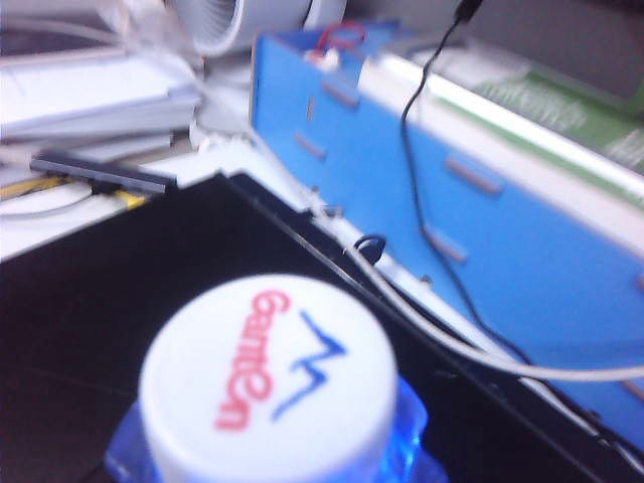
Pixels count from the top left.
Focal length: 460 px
the dark lid near (121, 291) further than 60 cm from cam
A: No
B: Yes
A: No
The spot at (37, 55) — depth?
A: 13.3 cm
B: 47.5 cm
C: 25.1 cm
D: 7.0 cm
B: 47.5 cm
Find the distance between the spot at (545, 382) and the camera.
A: 29.6 cm
B: 5.5 cm
C: 16.9 cm
D: 9.6 cm
A: 29.6 cm
Find the distance between the dark lid near (121, 291) and the spot at (37, 55).
A: 34.1 cm
B: 17.5 cm
C: 66.5 cm
A: 34.1 cm
please estimate depth for the spot at (607, 243)
A: 25.3 cm
B: 44.7 cm
A: 25.3 cm
How far does the camera sit from the spot at (206, 19)?
A: 114.7 cm
B: 247.3 cm
C: 53.2 cm
C: 53.2 cm
Which lies at a shorter distance from the camera: the spot at (56, 28) or the spot at (474, 420)?
A: the spot at (474, 420)
B: the spot at (56, 28)
A: the spot at (474, 420)
